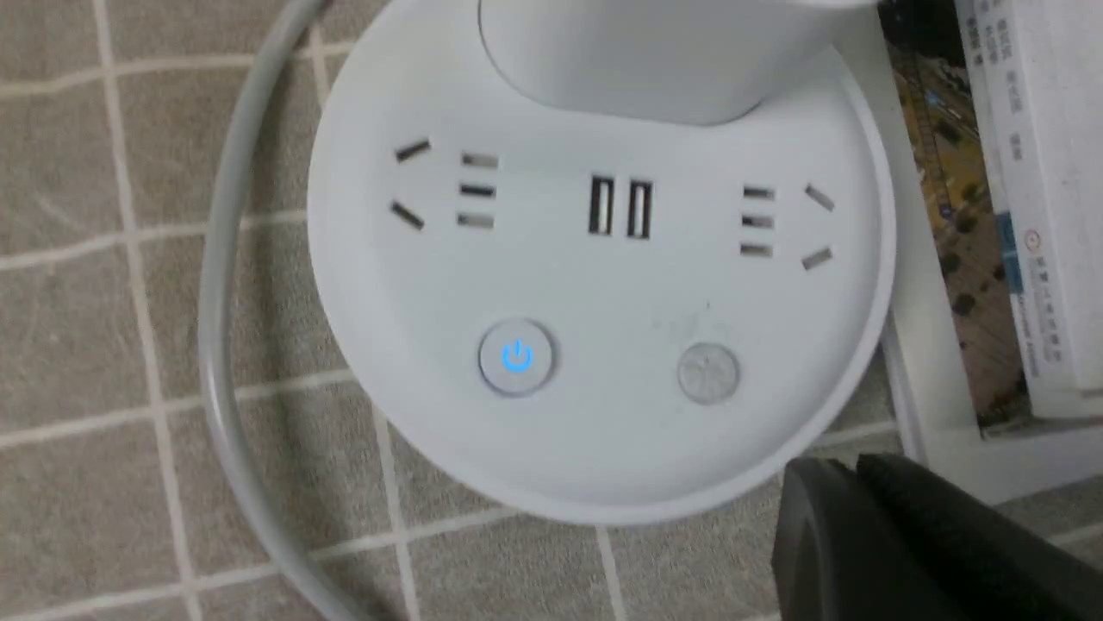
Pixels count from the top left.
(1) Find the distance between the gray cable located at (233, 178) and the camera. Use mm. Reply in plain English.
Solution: From the viewpoint of this photo, the gray cable located at (233, 178) is 178 mm away.
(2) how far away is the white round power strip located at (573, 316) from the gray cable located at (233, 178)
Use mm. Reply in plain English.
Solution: The gray cable located at (233, 178) and the white round power strip located at (573, 316) sit about 85 mm from each other.
